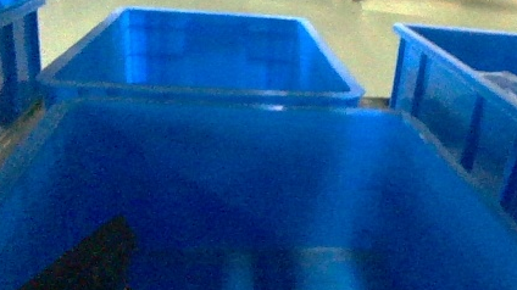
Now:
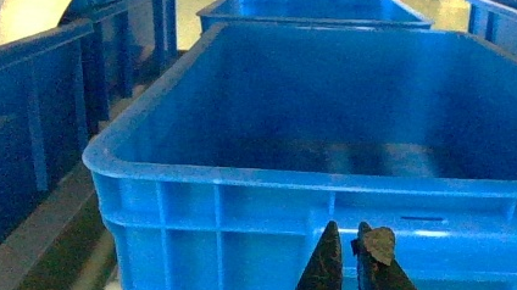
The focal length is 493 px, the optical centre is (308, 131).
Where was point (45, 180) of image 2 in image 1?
out of view
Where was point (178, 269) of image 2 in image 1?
out of view
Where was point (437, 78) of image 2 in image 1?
[366, 170]
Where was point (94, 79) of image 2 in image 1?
out of view
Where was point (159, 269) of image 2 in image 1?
out of view
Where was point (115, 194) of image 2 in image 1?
out of view
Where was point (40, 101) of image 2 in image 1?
out of view
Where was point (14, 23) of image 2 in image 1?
out of view
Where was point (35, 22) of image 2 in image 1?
out of view
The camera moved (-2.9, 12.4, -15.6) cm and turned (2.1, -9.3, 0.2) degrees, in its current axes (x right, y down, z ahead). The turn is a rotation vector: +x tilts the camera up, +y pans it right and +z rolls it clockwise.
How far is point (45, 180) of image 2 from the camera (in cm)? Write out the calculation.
In image 1: out of view, so can't triangulate
Depth: about 49.5 cm
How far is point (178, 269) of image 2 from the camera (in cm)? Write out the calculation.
In image 1: out of view, so can't triangulate
Depth: about 24.1 cm
